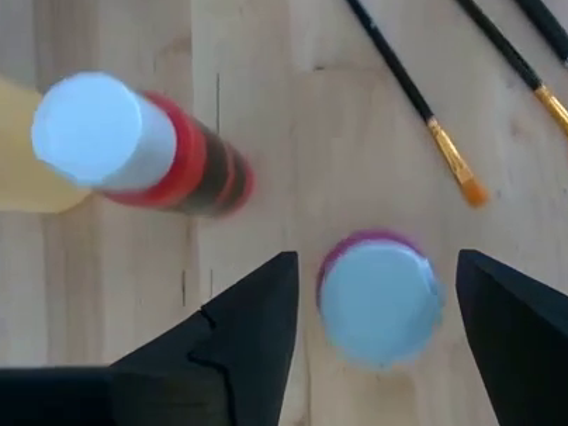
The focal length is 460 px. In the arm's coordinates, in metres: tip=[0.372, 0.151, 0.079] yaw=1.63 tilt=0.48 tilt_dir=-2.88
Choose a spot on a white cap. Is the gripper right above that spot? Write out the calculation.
White cap: at (377, 297)
Going straight down, the gripper lands at: (389, 274)
Offset right in the image ≈ -0.002 m
Offset up in the image ≈ -0.005 m
Image right, in the arm's axes = (cos(yaw), sin(yaw)) = (cos(1.63), sin(1.63)) = (-0.059, 0.998)
Image up, in the arm's axes = (-sin(yaw), cos(yaw)) = (-0.998, -0.059)
Move = offset right · image right + offset up · image up = -0.002 · (-0.059, 0.998) + (-0.005) · (-0.998, -0.059) = (0.005, -0.002) m
New position = tip + move = (0.372, 0.151) + (0.005, -0.002) = (0.377, 0.149) m
Distance to move = √(0.005² + (-0.002)²) = 0.005 m
Lined up (within 0.02 m)? 0.005 < 0.02, so yes
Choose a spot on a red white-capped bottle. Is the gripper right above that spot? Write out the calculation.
Red white-capped bottle: at (128, 144)
Going straight down, the gripper lands at: (389, 274)
Offset right in the image ≈ -0.060 m
Offset up in the image ≈ 0.030 m
Image right, in the arm's axes = (cos(yaw), sin(yaw)) = (cos(1.63), sin(1.63)) = (-0.059, 0.998)
Image up, in the arm's axes = (-sin(yaw), cos(yaw)) = (-0.998, -0.059)
Move = offset right · image right + offset up · image up = -0.060 · (-0.059, 0.998) + 0.030 · (-0.998, -0.059) = (-0.026, -0.062) m
New position = tip + move = (0.372, 0.151) + (-0.026, -0.062) = (0.346, 0.089) m
Distance to move = √((-0.026)² + (-0.062)²) = 0.067 m
Lined up (within 0.02 m)? 0.067 ≥ 0.02, so no
